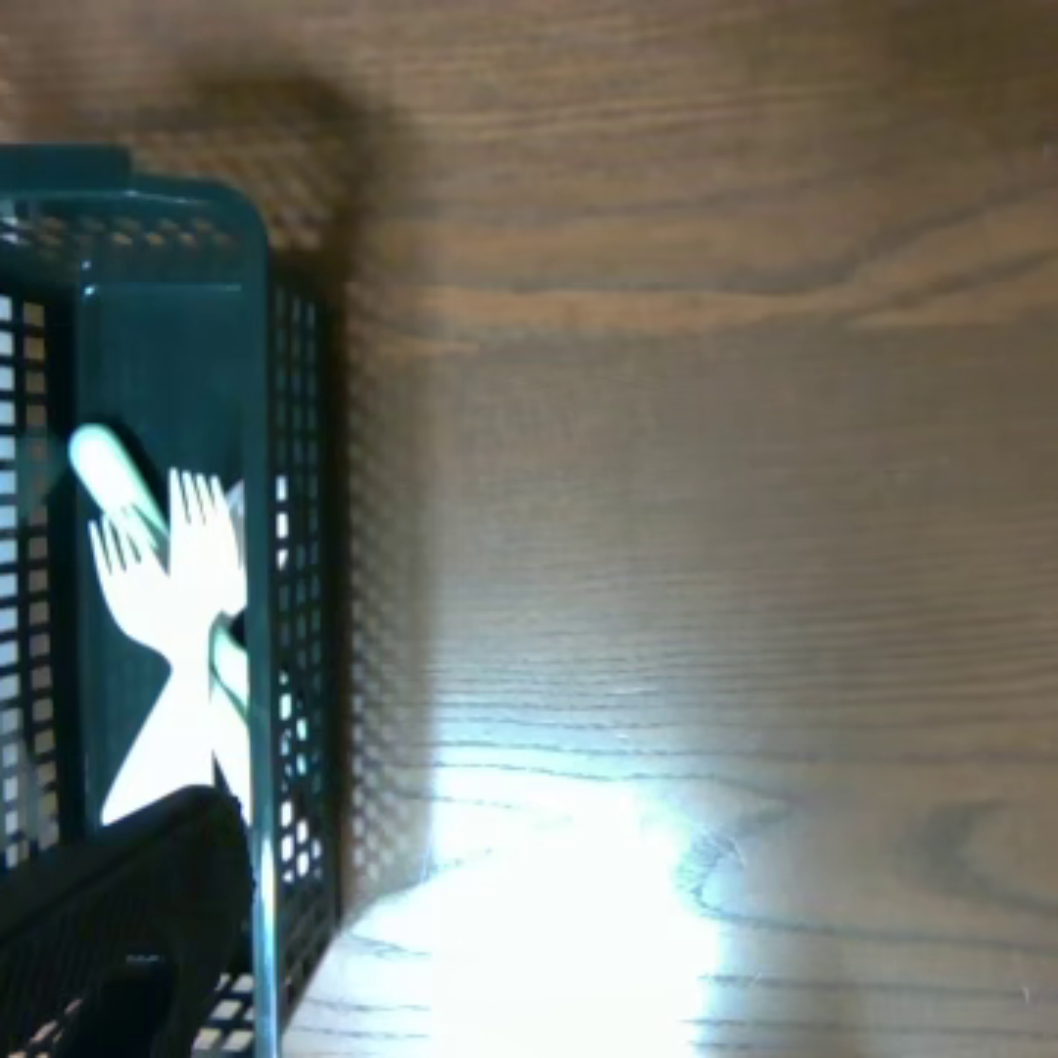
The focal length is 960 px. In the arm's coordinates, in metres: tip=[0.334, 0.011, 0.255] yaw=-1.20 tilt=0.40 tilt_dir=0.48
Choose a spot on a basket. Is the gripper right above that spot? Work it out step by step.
Basket: pixel (74, 298)
Spot straight below the gripper: (696, 595)
Gap right in the picture ≈ -0.238 m
Gap up in the picture ≈ 0.112 m
Picture right, in the arm's axes = (cos(yaw), sin(yaw)) = (cos(-1.20), sin(-1.20)) = (0.362, -0.932)
Picture up, in the arm's axes = (-sin(yaw), cos(yaw)) = (0.932, 0.362)
Move = gap right × picture right + gap up × picture up = -0.238 × (0.362, -0.932) + 0.112 × (0.932, 0.362) = (0.018, 0.262) m
New position = tip + move = (0.334, 0.011) + (0.018, 0.262) = (0.352, 0.273) m
Distance to move = √(0.018² + 0.262²) = 0.263 m
Lined up (within 0.02 m)? 0.263 ≥ 0.02, so no
